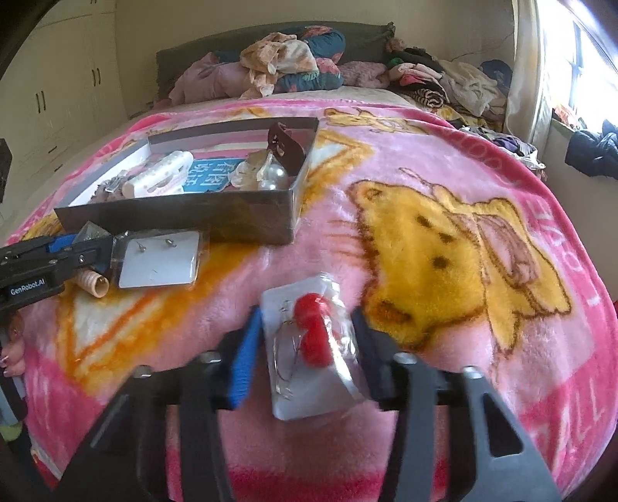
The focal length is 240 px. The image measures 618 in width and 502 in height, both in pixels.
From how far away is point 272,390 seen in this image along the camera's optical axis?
0.294ft

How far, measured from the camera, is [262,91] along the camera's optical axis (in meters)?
0.888

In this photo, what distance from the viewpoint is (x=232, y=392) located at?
0.206ft

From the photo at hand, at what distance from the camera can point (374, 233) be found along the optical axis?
15.7cm

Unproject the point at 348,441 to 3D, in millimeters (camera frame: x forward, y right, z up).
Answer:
(74, 17, -77)

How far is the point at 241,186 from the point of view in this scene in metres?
0.164

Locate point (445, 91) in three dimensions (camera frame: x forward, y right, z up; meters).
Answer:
(1.060, 0.886, 1.043)

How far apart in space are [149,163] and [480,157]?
537mm

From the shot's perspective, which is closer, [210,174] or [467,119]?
[210,174]

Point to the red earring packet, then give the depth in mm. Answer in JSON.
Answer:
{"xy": [309, 350], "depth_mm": 89}

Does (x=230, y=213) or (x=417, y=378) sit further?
(x=230, y=213)

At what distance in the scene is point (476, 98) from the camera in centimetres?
94.8

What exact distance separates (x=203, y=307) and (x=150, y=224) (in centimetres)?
8.3

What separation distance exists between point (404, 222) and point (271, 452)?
164mm

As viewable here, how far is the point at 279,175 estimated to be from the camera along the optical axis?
176 mm

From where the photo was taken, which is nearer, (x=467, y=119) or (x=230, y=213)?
(x=230, y=213)

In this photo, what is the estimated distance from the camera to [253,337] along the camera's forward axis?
0.097m

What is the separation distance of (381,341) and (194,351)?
93 mm
